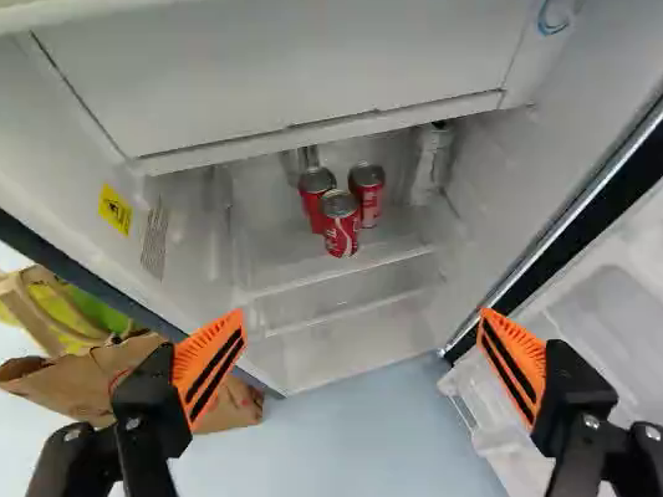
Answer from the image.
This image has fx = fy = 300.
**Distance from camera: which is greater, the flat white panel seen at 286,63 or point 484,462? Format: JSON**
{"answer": "point 484,462"}

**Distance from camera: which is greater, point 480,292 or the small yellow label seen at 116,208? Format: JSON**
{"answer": "point 480,292"}

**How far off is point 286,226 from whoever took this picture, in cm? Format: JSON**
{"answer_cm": 71.7}

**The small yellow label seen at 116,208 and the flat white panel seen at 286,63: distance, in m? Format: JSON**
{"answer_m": 0.163}

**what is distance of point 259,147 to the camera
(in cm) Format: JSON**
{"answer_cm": 27.0}

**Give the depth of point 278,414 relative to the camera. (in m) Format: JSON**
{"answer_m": 0.710}

